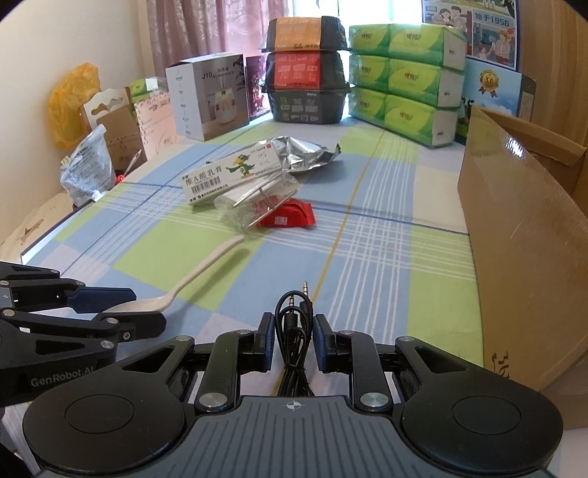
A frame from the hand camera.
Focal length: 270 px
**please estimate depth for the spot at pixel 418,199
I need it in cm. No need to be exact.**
Depth: 32 centimeters.

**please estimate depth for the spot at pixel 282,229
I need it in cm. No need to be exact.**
Depth: 29 centimeters.

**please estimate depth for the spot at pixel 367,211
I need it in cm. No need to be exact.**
Depth: 31 centimeters.

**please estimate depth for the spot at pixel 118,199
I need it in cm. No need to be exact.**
Depth: 38 centimeters.

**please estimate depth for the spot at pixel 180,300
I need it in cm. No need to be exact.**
Depth: 22 centimeters.

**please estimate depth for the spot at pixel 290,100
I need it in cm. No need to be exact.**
Depth: 54 centimeters.

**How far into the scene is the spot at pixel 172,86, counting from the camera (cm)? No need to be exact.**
Its depth is about 49 centimeters.

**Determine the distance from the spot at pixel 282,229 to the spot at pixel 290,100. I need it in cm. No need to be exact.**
Around 40 centimeters.

